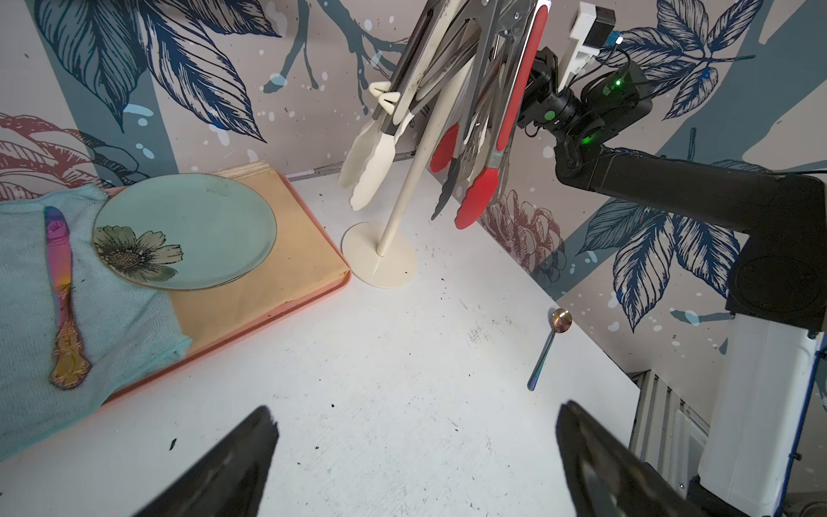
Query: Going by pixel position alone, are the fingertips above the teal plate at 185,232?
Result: No
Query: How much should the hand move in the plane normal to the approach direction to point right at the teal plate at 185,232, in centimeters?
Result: Left 30.9 cm and down 6.8 cm
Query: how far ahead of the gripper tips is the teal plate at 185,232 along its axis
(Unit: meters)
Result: 0.304 m
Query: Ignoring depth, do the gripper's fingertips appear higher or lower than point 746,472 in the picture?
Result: Higher
